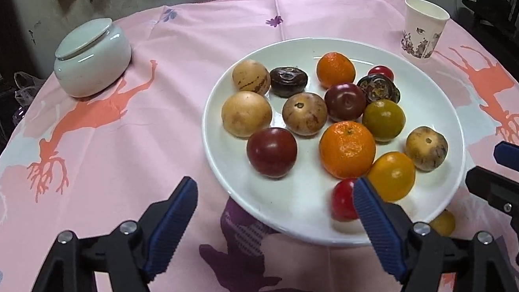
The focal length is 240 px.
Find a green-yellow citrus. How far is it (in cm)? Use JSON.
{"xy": [384, 119], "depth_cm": 19.7}
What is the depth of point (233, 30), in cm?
37.1
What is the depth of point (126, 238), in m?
0.063
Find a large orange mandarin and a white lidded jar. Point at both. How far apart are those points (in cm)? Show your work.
Large orange mandarin: at (347, 149), depth ≈ 17.3 cm
White lidded jar: at (93, 58), depth ≈ 26.1 cm
Offset across the image ≈ 32.2 cm
Depth offset = 26.1 - 17.3 = 8.8 cm
Straight-line distance = √(offset across the image² + depth offset²) = √(32.2² + 8.8²) = 33.4 cm
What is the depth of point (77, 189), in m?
0.182
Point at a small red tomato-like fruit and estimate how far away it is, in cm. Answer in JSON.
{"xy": [343, 199], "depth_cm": 15.0}
